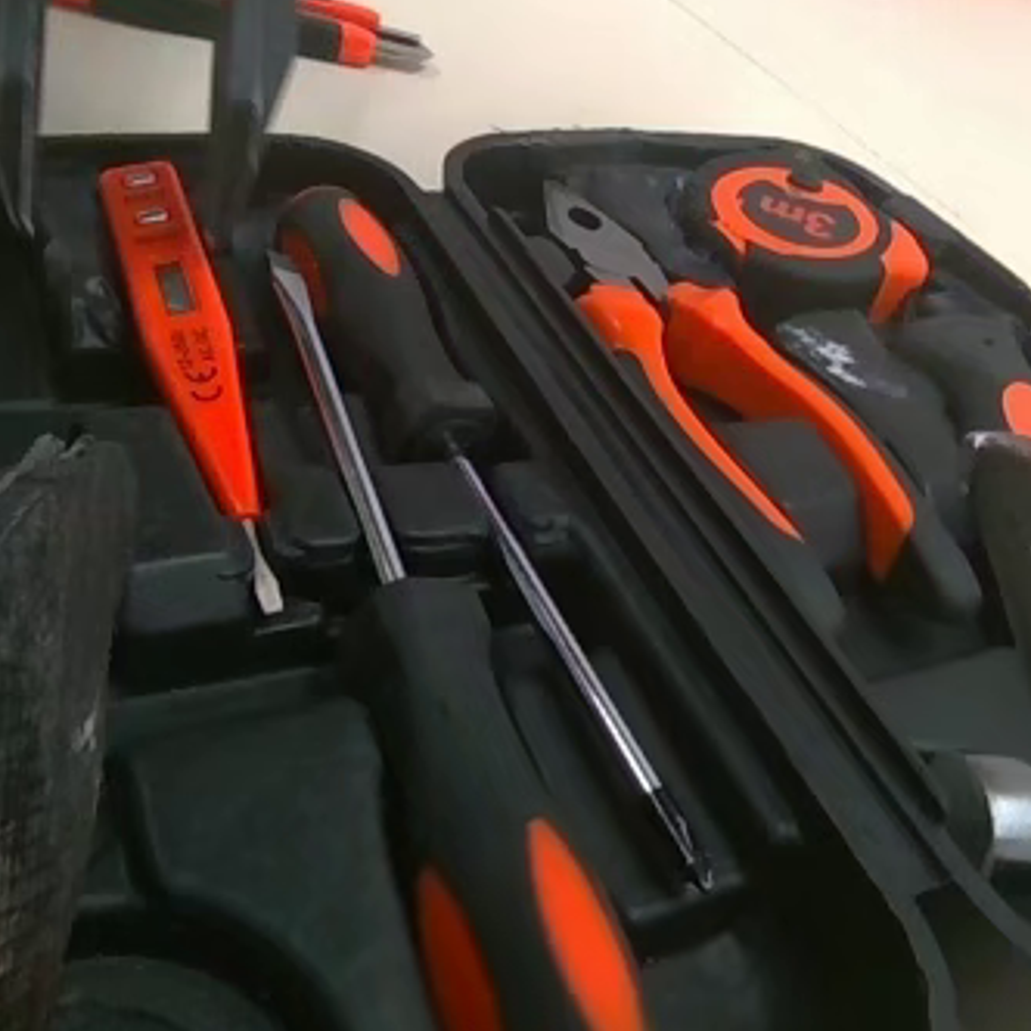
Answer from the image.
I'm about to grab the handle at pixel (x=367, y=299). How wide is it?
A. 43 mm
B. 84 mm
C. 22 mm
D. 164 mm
C.
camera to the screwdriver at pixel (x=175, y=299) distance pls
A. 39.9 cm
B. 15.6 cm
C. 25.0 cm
C.
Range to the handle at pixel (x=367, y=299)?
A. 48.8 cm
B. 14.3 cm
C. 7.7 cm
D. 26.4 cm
D.
